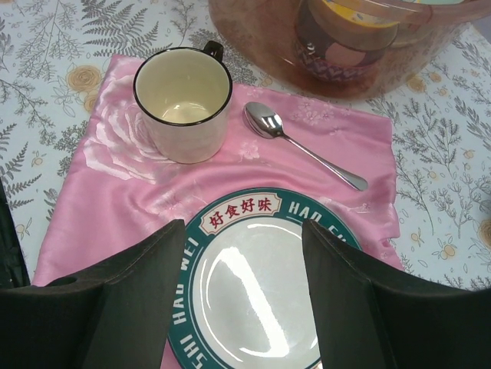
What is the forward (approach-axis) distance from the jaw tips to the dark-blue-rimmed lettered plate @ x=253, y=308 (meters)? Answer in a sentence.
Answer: The forward distance from the fingertips along the gripper's axis to the dark-blue-rimmed lettered plate @ x=253, y=308 is 0.014 m.
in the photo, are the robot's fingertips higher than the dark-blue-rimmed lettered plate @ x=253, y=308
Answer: Yes.
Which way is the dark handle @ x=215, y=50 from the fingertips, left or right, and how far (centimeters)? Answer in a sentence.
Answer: Measured left/right from the fingertips, the dark handle @ x=215, y=50 sits 3.1 cm to the left.
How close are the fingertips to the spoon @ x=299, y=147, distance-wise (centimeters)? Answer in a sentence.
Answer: Measured from the fingertips, the spoon @ x=299, y=147 is 22.9 cm away.
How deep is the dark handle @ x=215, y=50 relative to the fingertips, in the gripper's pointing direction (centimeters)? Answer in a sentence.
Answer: The approach-axis offset between the TCP and the dark handle @ x=215, y=50 is 22.6 cm.
